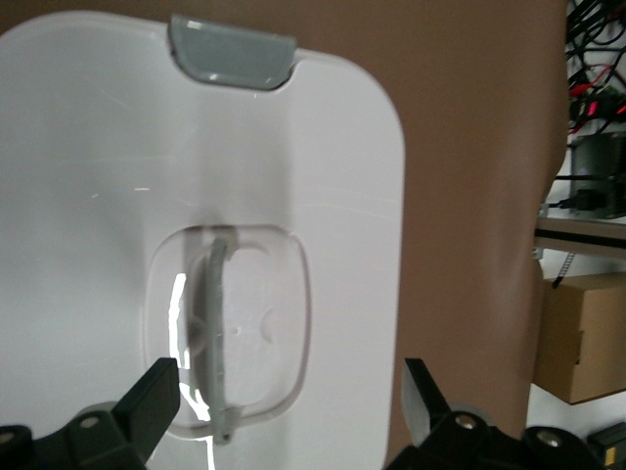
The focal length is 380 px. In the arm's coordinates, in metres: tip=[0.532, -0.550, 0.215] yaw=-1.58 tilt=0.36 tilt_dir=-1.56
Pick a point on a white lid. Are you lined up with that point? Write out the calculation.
White lid: pixel (323, 148)
Spot straight below the gripper: (251, 324)
Error right in the image ≈ 0.048 m
Error up in the image ≈ 0.113 m
Image right, in the arm's axes = (cos(yaw), sin(yaw)) = (cos(-1.58), sin(-1.58)) = (-0.009, -1.000)
Image up, in the arm's axes = (-sin(yaw), cos(yaw)) = (1.000, -0.009)
Move = error right × image right + error up × image up = 0.048 × (-0.009, -1.000) + 0.113 × (1.000, -0.009) = (0.113, -0.049) m
Target = tip + move = (0.532, -0.550) + (0.113, -0.049) = (0.645, -0.599) m
Length of the move = √(0.113² + (-0.049)²) = 0.123 m
Lined up (within 0.02 m)? 0.123 ≥ 0.02, so no
